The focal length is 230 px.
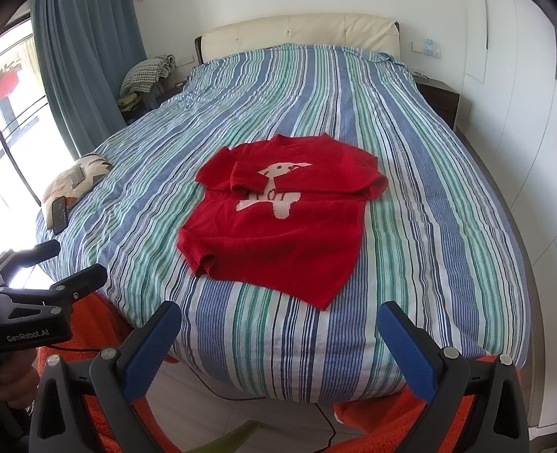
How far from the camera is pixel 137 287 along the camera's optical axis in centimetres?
37.9

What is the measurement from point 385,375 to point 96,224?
2.539 feet

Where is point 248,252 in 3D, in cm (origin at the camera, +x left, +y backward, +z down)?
(4.8, -36.2, 4.2)

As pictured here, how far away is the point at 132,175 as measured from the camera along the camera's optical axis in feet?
2.20

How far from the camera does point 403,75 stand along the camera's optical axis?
1.12 meters

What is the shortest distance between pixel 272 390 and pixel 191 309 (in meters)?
0.19

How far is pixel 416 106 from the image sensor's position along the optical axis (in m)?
0.76

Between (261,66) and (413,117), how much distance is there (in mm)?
1144

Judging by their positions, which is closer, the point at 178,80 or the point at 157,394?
the point at 157,394

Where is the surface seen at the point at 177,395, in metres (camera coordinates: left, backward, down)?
(0.354, -0.583, 0.583)

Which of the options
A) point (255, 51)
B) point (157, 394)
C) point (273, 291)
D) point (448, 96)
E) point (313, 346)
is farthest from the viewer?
point (255, 51)

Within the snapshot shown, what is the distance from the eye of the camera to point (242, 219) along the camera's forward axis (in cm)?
42.6

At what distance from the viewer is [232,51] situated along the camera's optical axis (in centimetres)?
147.2

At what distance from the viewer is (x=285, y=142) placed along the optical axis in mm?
611

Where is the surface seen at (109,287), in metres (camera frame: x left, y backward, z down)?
(0.371, -0.392, 0.129)

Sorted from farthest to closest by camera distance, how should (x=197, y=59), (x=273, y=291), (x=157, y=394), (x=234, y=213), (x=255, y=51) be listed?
1. (x=197, y=59)
2. (x=255, y=51)
3. (x=157, y=394)
4. (x=234, y=213)
5. (x=273, y=291)

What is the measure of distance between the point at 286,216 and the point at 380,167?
277mm

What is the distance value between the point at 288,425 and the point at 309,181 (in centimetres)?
69.0

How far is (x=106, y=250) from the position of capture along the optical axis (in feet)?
1.45

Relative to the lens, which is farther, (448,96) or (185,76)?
(185,76)

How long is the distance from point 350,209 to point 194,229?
0.982 feet

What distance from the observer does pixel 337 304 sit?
1.006 feet
